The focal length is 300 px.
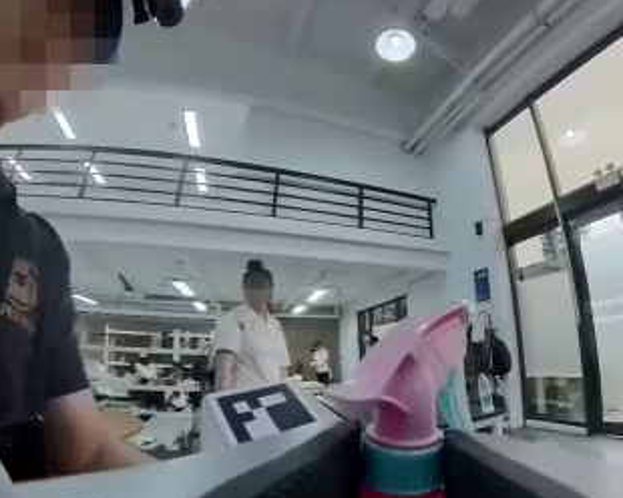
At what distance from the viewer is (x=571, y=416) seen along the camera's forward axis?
2169 mm

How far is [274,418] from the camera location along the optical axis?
0.614 feet

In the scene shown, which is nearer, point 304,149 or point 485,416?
point 485,416

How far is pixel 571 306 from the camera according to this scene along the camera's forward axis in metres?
2.40

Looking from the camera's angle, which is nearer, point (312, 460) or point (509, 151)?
point (312, 460)

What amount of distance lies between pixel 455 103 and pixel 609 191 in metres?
2.26

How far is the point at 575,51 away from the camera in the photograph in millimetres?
2268

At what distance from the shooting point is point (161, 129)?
378.2 centimetres

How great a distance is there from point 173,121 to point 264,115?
114.7cm

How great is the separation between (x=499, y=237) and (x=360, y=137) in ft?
7.78

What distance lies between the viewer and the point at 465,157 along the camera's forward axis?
3.69m

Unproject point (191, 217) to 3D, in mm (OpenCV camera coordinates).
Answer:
(-1358, -357, 3538)

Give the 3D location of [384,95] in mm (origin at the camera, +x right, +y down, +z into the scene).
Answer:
(993, -2341, 4280)

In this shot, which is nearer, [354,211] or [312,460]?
[312,460]

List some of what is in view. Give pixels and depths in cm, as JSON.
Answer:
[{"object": "teal collar", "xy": [404, 462], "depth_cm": 8.2}]

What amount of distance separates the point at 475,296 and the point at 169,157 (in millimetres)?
4087

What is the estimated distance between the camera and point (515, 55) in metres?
2.67

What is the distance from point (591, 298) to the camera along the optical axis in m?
2.22
